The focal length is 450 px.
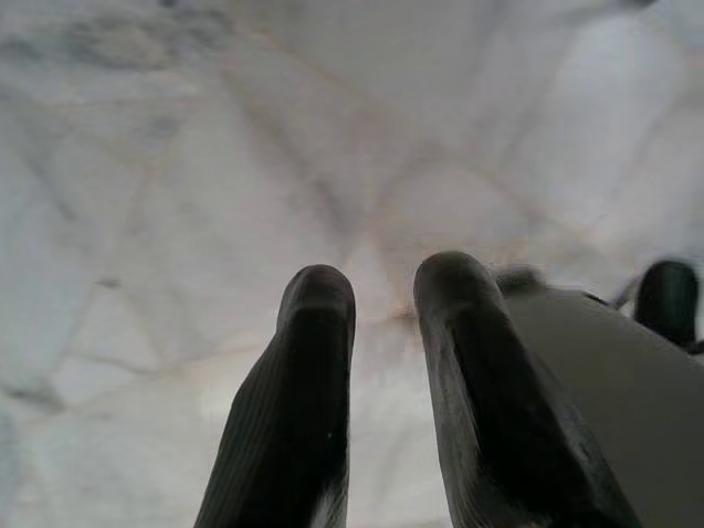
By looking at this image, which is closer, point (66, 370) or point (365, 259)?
point (365, 259)

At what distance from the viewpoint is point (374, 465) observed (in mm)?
685

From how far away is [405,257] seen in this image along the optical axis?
0.64 m

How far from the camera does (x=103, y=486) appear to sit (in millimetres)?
800

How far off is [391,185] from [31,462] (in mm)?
804

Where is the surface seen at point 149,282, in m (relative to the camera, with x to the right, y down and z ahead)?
(-0.321, 0.029, 0.716)

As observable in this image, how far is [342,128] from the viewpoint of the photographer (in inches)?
24.78

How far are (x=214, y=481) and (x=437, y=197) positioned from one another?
589 mm

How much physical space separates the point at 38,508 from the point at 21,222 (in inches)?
20.34

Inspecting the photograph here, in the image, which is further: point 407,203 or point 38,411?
point 38,411

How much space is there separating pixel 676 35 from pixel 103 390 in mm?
996

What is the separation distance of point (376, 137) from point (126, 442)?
663mm

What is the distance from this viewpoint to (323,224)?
647 millimetres

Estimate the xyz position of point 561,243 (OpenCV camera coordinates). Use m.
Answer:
(0.288, -0.028, 0.613)

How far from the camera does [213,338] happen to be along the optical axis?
695mm

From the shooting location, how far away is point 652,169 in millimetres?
584

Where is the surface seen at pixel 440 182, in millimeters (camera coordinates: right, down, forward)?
(122, -113, 622)

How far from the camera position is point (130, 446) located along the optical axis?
78.2 centimetres

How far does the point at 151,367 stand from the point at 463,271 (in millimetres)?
757

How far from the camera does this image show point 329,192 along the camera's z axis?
0.64m

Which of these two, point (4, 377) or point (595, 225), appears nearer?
point (595, 225)
